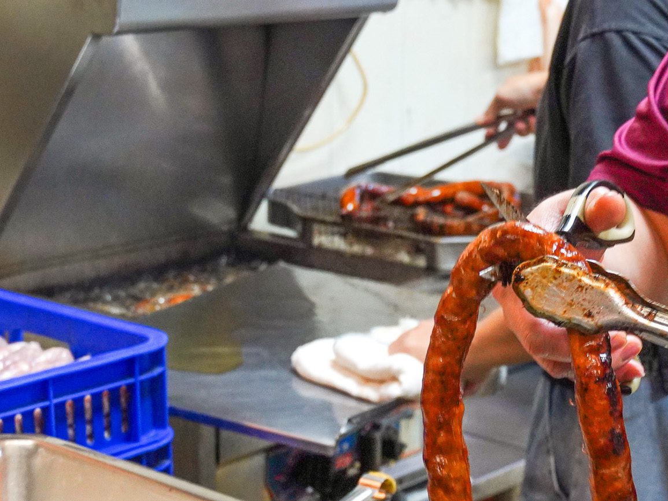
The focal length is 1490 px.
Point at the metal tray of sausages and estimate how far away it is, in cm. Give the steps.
Location: (362, 238)
Edges: (267, 201), (465, 247)
Span in the image = √((465 − 267)² + (247 − 201)²) = 203 px
True span ≈ 28.7 cm
Distance from the camera = focal length × true span ÷ span in the image = 1490 × 28.7 ÷ 203 = 210.7 cm
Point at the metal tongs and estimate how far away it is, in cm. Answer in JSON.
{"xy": [642, 319], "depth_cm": 93.4}
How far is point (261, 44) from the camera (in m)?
2.022
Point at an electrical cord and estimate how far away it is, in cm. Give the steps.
Location: (350, 116)
Edges: (309, 151), (364, 67)
Span in the image = √((364 − 309)² + (151 − 67)²) = 100 px
True span ≈ 17.9 cm
Distance from the camera = focal length × true span ÷ span in the image = 1490 × 17.9 ÷ 100 = 266.7 cm
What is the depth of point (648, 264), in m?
1.192
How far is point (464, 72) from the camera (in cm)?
290.9
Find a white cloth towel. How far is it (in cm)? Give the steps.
Location: (362, 364)
Edges: (291, 358), (421, 369)
Span in the image = √((421 − 291)² + (369 − 358)²) = 130 px
True span ≈ 13.5 cm
Distance from the camera = focal length × true span ÷ span in the image = 1490 × 13.5 ÷ 130 = 154.7 cm
